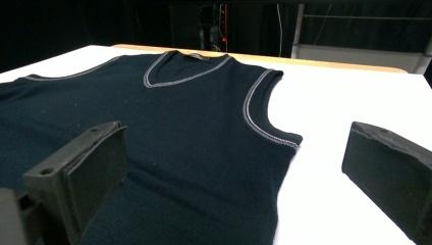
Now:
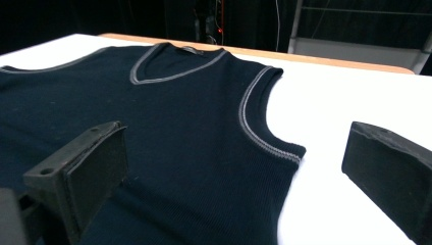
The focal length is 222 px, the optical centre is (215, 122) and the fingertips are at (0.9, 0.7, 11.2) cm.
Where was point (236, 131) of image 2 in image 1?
[241, 124]
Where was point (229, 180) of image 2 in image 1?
[235, 163]
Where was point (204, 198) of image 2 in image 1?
[213, 177]
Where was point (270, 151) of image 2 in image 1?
[271, 139]
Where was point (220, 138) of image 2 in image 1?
[226, 130]
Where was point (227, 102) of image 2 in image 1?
[232, 100]
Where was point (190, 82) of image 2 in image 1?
[197, 84]
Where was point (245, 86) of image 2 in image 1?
[248, 86]
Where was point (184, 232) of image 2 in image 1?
[198, 203]
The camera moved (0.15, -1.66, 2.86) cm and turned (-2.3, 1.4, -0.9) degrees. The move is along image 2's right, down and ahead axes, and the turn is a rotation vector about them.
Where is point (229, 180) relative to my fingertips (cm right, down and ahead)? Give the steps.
Match in image 1: (235, 163)
Lens distortion: small
Without the rotation = (235, 163) rotated by (2.3, -1.4, 0.9) degrees = (229, 154)
Parallax in y = 154 − 180 = -26 px
Pixels from centre = 154 − 122 = 32 px
Depth = (focal length × move down − pixels from centre × move ahead) ÷ parallax = (222 × (-1.66) − 32 × 2.86) ÷ (-26) = (-368.52 − 91.52) ÷ (-26) = -460.04 ÷ (-26) = 17.7 cm
Right of the camera = (x − centre x) × depth ÷ focal length = (229 − 215) × 17.7 ÷ 222 = 1.1 cm
Down from the camera = (y − centre y) × depth ÷ focal length = (180 − 122) × 17.7 ÷ 222 = 4.6 cm
From the fingertips = (right, down, depth) − fingertips = (1.1, 4.6, 17.7) − (0.9, 0.7, 11.2) = (0.2, 3.9, 6.5) cm
Is that point where the fingertips would close? no
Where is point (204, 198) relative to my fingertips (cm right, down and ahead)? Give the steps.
Match in image 1: (213, 177)
Lens distortion: small
Without the rotation = (213, 177) rotated by (2.3, -1.4, 0.9) degrees = (207, 168)
Parallax in y = 168 − 198 = -30 px
Pixels from centre = 168 − 122 = 46 px
Depth = (focal length × move down − pixels from centre × move ahead) ÷ parallax = (222 × (-1.66) − 46 × 2.86) ÷ (-30) = (-368.52 − 131.56) ÷ (-30) = -500.08 ÷ (-30) = 16.7 cm
Right of the camera = (x − centre x) × depth ÷ focal length = (204 − 215) × 16.7 ÷ 222 = -0.8 cm
Down from the camera = (y − centre y) × depth ÷ focal length = (198 − 122) × 16.7 ÷ 222 = 5.7 cm
From the fingertips = (right, down, depth) − fingertips = (-0.8, 5.7, 16.7) − (0.9, 0.7, 11.2) = (-1.7, 5.0, 5.5) cm
Is that point where the fingertips would close? no
